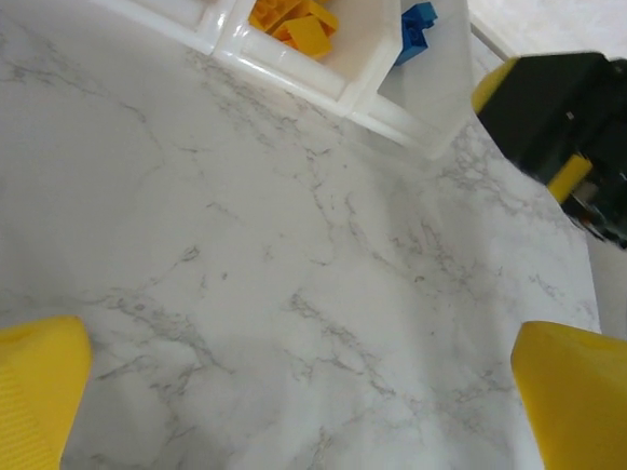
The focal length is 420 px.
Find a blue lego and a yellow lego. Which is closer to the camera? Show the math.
Blue lego: at (421, 16), depth ≈ 42.2 cm
Yellow lego: at (303, 35), depth ≈ 33.3 cm
Comparison: 33.3 < 42.2
Closer to the camera: yellow lego
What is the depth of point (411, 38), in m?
0.412
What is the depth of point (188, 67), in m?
0.302
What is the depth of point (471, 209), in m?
0.484
